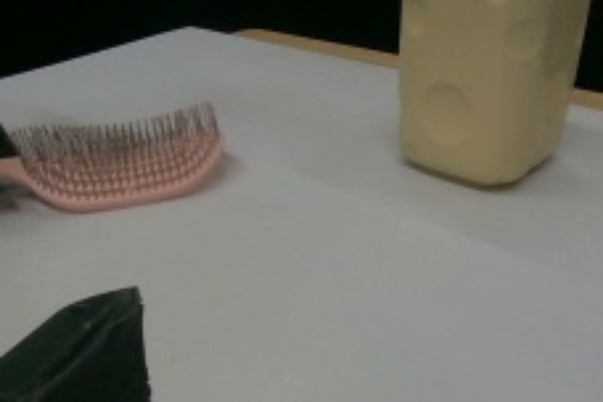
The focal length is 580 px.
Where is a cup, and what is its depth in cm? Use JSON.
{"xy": [490, 72], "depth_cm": 28.7}
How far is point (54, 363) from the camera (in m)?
0.07
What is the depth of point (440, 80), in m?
0.31
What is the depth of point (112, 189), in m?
0.33
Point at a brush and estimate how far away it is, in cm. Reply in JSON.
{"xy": [115, 157], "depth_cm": 35.2}
